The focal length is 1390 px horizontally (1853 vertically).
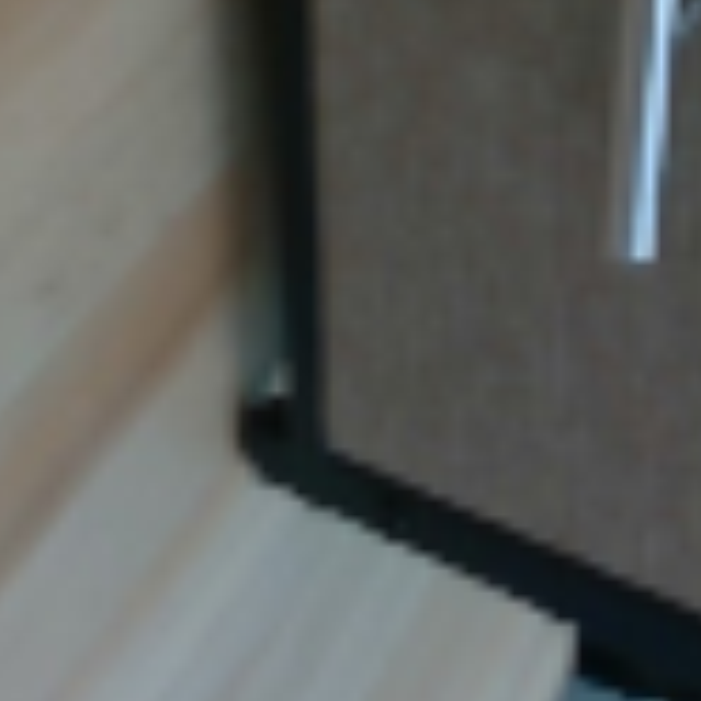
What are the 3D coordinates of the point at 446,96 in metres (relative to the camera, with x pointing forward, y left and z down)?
(0.340, -0.023, -0.046)

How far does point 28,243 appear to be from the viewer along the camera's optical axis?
323mm

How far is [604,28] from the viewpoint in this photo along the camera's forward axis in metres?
0.31

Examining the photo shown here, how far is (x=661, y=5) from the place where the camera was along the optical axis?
0.918 ft

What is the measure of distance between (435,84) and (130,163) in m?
0.08

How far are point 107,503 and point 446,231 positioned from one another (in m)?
0.10

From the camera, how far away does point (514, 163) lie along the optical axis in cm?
33.6

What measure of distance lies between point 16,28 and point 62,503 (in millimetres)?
93

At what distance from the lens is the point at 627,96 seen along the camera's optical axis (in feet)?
0.94

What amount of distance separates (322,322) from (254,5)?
68mm

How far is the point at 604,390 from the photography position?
34.5cm

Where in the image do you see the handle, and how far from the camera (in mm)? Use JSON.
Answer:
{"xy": [661, 28], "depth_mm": 281}

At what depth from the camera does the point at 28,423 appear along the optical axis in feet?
1.10

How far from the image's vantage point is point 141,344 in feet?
1.22

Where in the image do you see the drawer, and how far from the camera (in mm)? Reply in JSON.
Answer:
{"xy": [627, 367], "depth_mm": 339}

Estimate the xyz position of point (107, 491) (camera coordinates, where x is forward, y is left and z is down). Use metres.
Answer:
(0.368, 0.065, 0.028)
